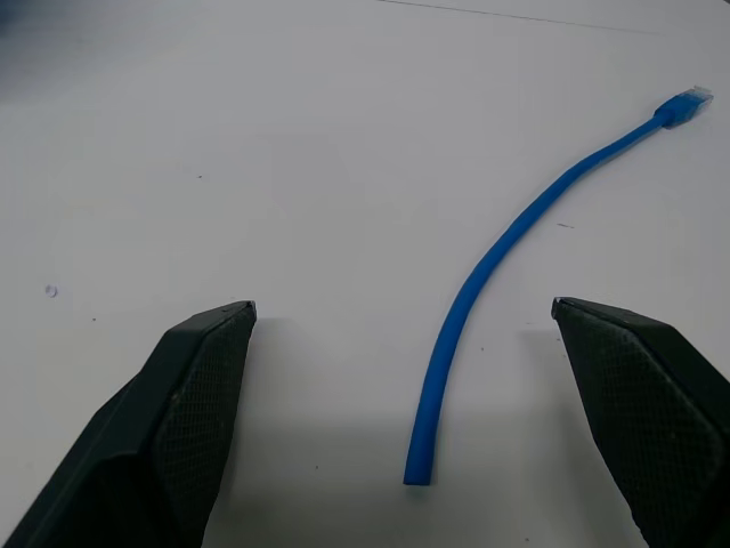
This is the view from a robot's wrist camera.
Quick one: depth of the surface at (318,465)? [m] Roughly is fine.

The surface at (318,465) sits about 0.09 m away.

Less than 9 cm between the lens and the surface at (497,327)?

No.

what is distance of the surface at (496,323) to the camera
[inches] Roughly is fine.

Maybe 4 in.

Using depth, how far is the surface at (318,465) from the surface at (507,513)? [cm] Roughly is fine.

My estimate is 4 cm.

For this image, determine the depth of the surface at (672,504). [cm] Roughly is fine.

It's 6 cm away.

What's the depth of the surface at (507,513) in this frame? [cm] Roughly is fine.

About 9 cm from the camera.

